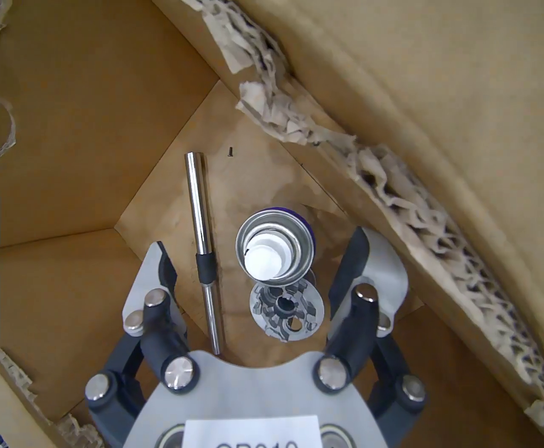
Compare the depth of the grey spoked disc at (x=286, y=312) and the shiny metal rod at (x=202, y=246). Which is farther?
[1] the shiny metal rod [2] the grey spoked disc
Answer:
1
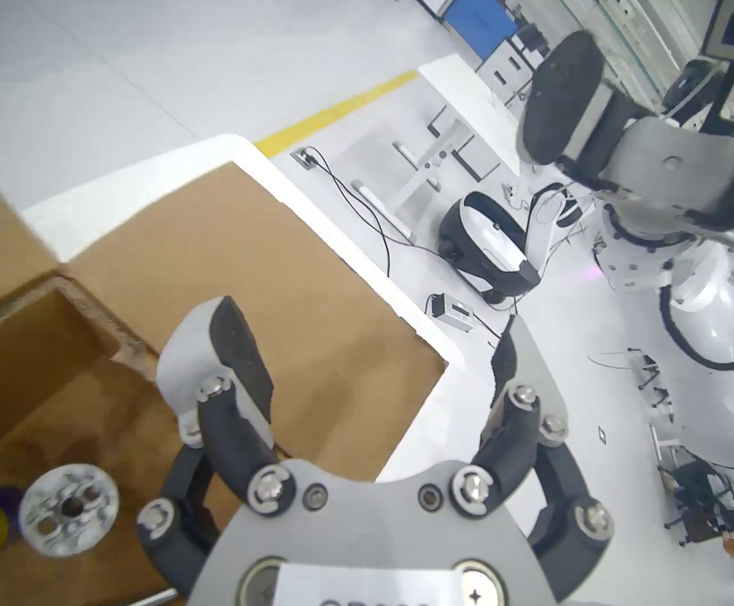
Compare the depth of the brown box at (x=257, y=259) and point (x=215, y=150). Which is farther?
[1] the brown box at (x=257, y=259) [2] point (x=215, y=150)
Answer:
2
